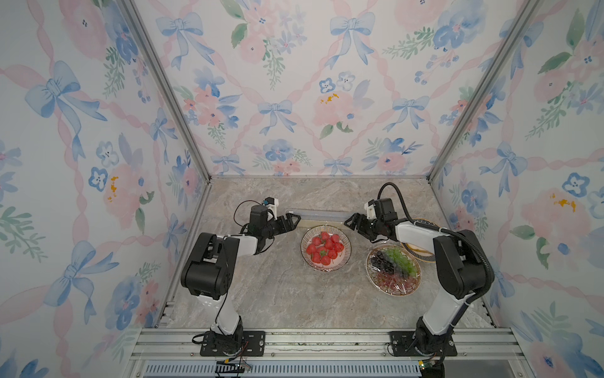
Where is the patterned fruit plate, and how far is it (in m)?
(373, 281), 0.863 m
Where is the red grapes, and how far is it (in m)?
(394, 283), 0.841 m
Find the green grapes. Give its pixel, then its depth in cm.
(397, 255), 91.5 cm
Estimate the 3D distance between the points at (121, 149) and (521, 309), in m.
1.31
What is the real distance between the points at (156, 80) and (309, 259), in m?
0.87
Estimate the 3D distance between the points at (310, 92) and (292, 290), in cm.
76.7
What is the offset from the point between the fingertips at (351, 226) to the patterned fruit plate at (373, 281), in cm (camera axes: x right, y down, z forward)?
5.7, 18.5, -12.6
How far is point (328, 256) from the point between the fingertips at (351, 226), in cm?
16.5
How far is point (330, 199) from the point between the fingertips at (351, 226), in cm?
21.2
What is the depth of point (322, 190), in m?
1.18
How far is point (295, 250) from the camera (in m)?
0.97
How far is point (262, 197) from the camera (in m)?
1.15
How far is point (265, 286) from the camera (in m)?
0.88
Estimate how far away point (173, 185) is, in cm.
97.8
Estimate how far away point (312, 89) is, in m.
0.92
